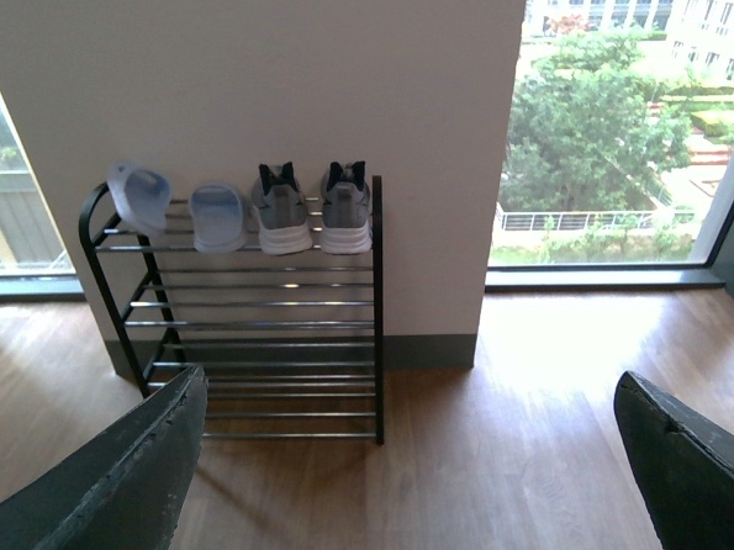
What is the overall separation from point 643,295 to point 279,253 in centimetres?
121.2

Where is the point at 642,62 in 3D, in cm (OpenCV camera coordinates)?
(66.9, -51.8, 117.7)

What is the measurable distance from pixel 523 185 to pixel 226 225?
2.799ft

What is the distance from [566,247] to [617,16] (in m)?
0.624

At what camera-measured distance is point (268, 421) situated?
1.127m

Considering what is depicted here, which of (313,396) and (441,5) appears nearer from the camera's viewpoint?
(441,5)

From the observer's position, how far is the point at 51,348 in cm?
137.0

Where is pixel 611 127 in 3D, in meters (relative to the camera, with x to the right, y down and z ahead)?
(0.638, -0.385, 1.268)

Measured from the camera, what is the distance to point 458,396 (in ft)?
3.903

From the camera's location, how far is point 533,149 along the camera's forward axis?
4.254 ft

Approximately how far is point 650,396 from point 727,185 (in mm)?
1615

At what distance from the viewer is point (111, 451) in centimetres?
7.4

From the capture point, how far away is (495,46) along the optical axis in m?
0.797

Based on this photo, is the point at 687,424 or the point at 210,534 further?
the point at 210,534

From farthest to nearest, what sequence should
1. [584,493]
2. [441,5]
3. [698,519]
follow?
[584,493]
[441,5]
[698,519]

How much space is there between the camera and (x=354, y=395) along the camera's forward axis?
1165 mm

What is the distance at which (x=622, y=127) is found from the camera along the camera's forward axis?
1269mm

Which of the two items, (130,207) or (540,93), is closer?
(130,207)

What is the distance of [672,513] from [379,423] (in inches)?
39.25

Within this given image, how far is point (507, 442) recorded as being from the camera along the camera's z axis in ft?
3.531

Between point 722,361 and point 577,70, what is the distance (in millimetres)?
846

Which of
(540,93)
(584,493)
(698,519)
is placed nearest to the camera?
(698,519)

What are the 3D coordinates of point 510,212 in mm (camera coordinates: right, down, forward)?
(409, -178, 1402)
